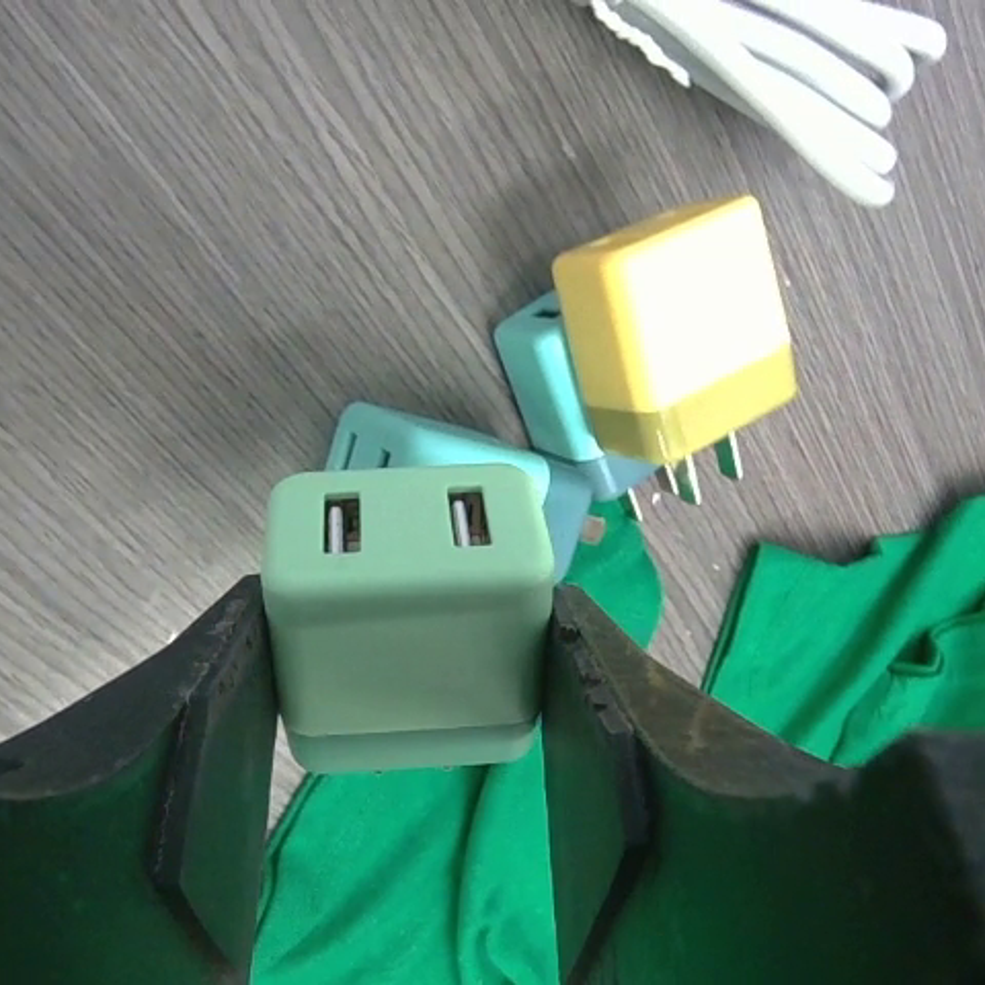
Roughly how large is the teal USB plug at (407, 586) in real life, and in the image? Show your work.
Actual span ≈ 4.7 cm
Edges: (401, 468), (417, 767)
Apparent span = √((417 - 401)² + (767 - 468)²) = 299 px
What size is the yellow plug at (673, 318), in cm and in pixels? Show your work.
Actual span ≈ 4.5 cm
Edges: (649, 220), (705, 445)
Apparent span = √((705 - 649)² + (445 - 220)²) = 232 px
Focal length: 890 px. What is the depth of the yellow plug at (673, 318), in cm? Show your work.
Distance = focal length × actual span / apparent span = 890 × 4.5 / 232 = 17.3 cm
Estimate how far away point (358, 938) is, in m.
0.232
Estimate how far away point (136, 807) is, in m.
0.071
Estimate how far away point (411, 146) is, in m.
0.190
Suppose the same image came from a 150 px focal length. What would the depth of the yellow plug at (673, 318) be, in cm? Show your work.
Distance = focal length × actual span / apparent span = 150 × 4.5 / 232 = 2.9 cm
